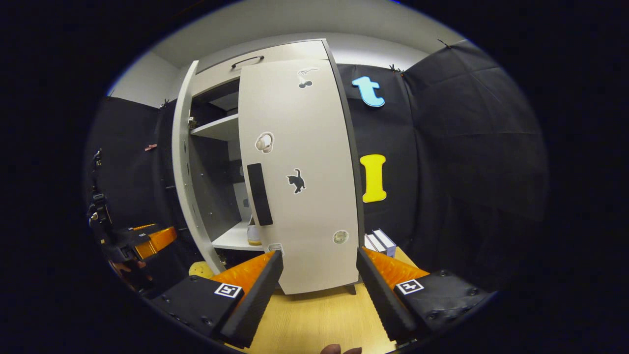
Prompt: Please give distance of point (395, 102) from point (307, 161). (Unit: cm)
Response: About 93.5cm.

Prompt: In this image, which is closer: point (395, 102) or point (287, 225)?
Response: Point (287, 225) is closer.

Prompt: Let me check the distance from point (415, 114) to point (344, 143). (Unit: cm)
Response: Looks like 87.5cm.

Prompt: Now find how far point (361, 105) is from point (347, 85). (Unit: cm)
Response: Straight line: 19.5cm.

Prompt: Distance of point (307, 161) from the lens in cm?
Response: I'd estimate 36.5cm.

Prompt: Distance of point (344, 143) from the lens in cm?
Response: That's 36.8cm.

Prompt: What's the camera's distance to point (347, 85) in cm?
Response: Roughly 83.3cm from the viewpoint.

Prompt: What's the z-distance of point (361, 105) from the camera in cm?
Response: 84.7cm from the camera.

